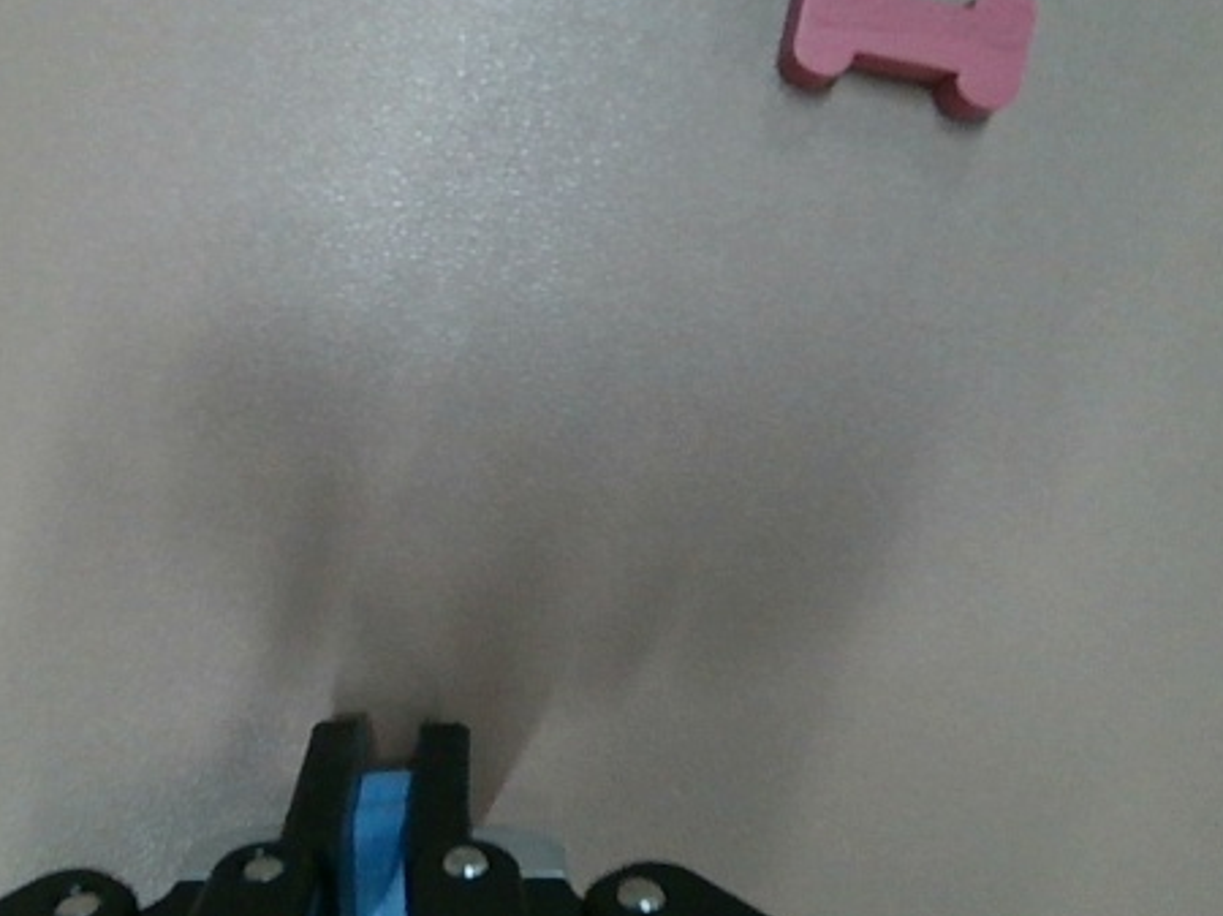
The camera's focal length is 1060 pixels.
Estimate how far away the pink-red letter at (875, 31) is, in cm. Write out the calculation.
Physical span ~ 3.4 cm
Edge pixels: (785, 13), (1025, 61)
Span in pixels = sqrt((1025 - 785)**2 + (61 - 13)**2) = 245 px
Distance = focal length * physical span / span in pixels = 1060 * 3.4 / 245 = 14.7 cm
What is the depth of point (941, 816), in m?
0.159
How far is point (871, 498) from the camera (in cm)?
15.5
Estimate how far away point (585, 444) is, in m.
0.155
